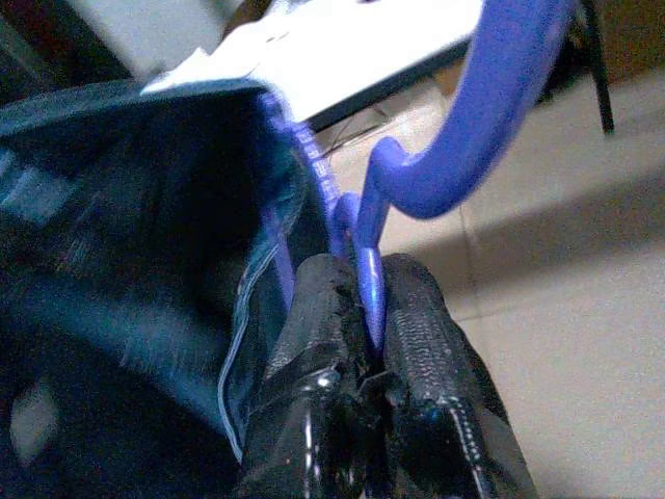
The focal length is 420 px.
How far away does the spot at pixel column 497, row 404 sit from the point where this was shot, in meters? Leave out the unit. 0.059
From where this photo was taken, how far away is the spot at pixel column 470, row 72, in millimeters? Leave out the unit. 54
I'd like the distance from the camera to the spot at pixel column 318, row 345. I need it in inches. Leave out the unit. 2.4
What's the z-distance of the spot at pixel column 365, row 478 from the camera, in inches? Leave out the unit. 2.3
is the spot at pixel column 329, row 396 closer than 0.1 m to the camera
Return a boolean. True
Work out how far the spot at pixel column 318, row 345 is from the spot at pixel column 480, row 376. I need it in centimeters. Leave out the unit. 2.4
